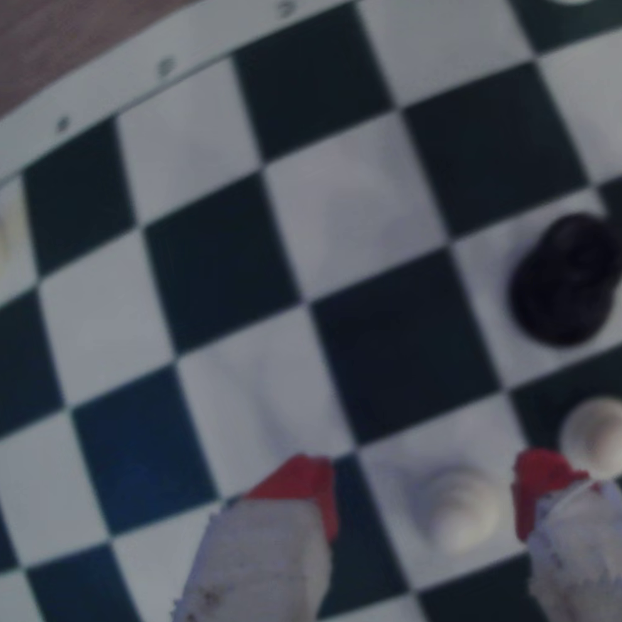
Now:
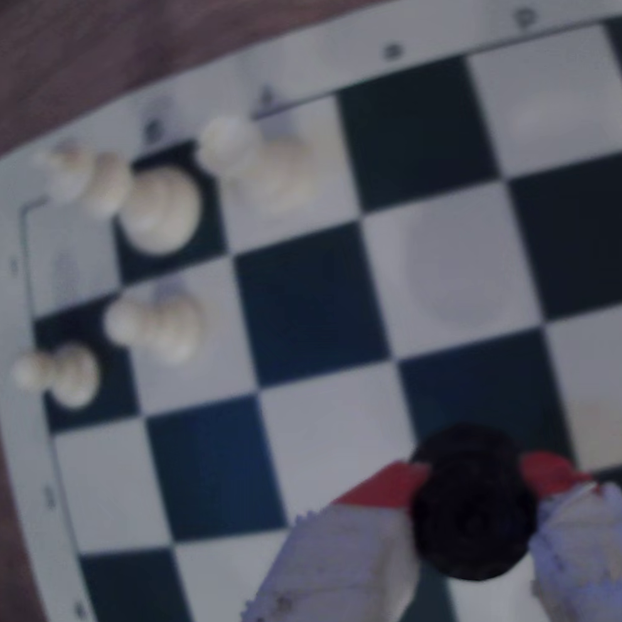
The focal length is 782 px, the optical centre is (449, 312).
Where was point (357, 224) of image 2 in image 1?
[36, 289]
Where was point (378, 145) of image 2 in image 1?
[49, 215]
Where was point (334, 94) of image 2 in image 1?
[20, 174]
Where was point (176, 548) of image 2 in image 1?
out of view
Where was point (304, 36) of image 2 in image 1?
[0, 128]
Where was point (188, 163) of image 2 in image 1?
out of view
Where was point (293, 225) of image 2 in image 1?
out of view
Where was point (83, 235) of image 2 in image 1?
out of view
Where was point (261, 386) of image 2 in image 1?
out of view
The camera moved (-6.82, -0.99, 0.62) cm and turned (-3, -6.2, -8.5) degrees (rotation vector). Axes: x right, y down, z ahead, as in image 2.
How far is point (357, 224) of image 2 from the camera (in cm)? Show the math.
In image 1: (36, 289)
Lens distortion: too large to triangulate
Estimated depth ≈ 19.4 cm
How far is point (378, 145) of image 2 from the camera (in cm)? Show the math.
In image 1: (49, 215)
Lens distortion: too large to triangulate
Estimated depth ≈ 19.6 cm
